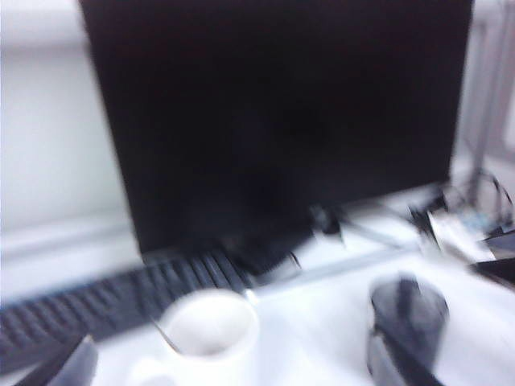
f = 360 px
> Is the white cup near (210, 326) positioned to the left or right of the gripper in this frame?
left
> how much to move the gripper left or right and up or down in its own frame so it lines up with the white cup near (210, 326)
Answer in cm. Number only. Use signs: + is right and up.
(-4.8, -22.1)
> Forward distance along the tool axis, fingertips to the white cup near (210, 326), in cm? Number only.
19.7
